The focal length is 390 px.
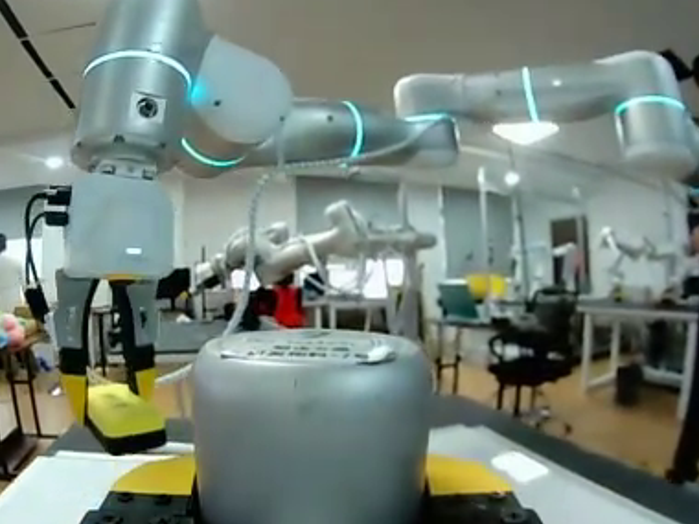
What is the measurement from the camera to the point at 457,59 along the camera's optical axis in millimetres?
2671

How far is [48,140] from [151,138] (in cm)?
423.9

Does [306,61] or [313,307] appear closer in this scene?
[306,61]

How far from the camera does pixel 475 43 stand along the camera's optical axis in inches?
95.18

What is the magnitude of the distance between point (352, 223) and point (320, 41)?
1.730 metres

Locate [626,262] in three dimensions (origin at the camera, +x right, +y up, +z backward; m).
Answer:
(2.863, 0.059, -3.288)

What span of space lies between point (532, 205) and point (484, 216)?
1.079 meters

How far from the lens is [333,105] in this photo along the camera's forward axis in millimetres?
484

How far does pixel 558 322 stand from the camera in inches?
98.62

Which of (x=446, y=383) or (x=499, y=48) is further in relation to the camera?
(x=446, y=383)

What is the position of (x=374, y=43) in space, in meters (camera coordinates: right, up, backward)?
(0.203, 1.573, -2.483)

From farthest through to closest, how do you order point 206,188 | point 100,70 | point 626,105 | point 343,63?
point 206,188
point 343,63
point 626,105
point 100,70

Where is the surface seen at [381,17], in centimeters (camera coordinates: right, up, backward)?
(23.8, 159.5, -217.5)

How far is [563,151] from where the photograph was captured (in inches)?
171.81

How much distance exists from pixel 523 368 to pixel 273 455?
2.364m

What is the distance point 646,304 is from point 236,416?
3.519m

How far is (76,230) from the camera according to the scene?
0.736 ft

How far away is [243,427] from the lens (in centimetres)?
6.3

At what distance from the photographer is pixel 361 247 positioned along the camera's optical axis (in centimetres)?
158.7

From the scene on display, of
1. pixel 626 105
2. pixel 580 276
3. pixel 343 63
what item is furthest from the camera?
pixel 580 276

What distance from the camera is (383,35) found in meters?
2.388

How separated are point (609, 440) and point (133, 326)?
257.8 cm

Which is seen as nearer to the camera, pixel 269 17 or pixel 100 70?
pixel 100 70
